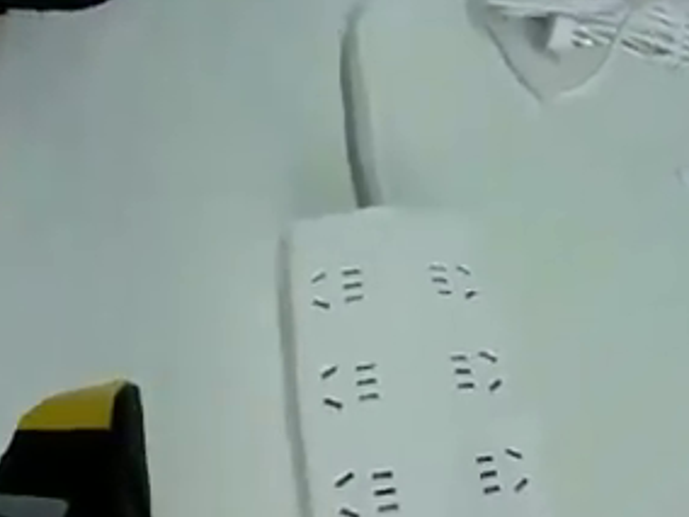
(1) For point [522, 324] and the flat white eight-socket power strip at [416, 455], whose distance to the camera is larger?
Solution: I'd go with point [522, 324].
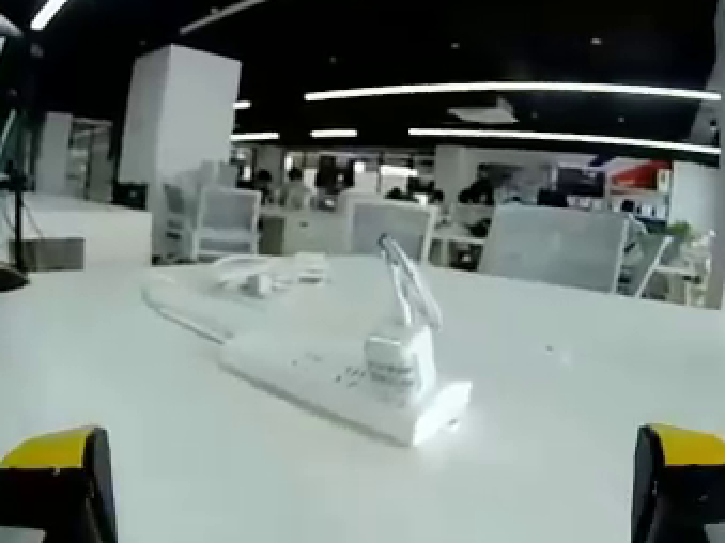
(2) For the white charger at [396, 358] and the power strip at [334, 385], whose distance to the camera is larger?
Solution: I'd go with the power strip.
